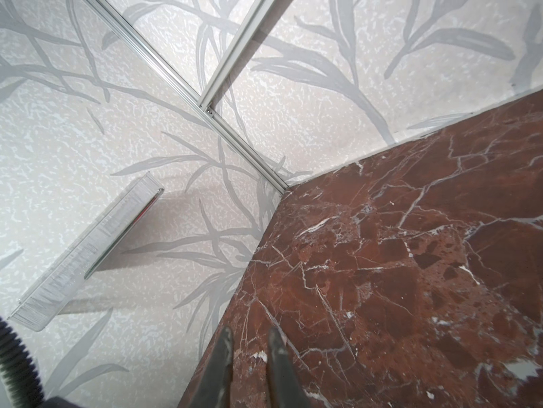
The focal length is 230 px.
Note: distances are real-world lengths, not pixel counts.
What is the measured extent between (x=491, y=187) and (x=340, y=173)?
31.7 centimetres

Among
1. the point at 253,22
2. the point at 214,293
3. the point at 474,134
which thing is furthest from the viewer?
the point at 214,293

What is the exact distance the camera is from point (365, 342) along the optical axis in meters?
0.323

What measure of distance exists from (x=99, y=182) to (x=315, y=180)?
1.959 ft

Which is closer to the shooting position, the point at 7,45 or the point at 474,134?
the point at 474,134

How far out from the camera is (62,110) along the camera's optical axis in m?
0.525

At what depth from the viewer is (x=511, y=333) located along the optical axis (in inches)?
9.48

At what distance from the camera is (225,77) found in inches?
23.50

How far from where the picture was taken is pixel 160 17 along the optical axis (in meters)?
0.578

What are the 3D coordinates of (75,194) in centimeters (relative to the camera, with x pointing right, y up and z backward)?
(-48.5, 2.2, -51.5)

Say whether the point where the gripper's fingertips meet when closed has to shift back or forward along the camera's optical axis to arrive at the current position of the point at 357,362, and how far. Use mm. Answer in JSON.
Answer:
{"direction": "forward", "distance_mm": 221}

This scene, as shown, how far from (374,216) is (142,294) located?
579 mm

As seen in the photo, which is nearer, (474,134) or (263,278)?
(474,134)

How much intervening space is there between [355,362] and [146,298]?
1.678ft

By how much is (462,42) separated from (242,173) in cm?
58.9

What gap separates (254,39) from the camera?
52.8cm

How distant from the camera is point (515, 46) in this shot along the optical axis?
1.275 ft

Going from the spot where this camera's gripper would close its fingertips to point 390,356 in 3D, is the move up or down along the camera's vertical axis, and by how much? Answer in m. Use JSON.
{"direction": "down", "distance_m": 0.121}

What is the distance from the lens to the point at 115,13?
0.614 meters

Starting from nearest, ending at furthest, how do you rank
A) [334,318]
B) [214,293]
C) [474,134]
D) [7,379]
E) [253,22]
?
[7,379], [334,318], [474,134], [253,22], [214,293]

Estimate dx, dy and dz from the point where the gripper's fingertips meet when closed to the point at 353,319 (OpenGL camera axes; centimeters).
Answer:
(13.1, -10.9, -26.2)

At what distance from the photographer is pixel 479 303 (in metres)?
0.270

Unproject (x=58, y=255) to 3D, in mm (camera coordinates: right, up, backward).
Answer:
(-495, -111, -479)

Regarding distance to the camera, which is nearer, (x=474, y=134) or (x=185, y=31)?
(x=474, y=134)

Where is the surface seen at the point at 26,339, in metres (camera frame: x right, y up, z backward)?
(-0.521, -0.269, -0.429)

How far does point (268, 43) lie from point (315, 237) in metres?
0.426

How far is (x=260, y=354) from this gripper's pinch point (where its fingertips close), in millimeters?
405
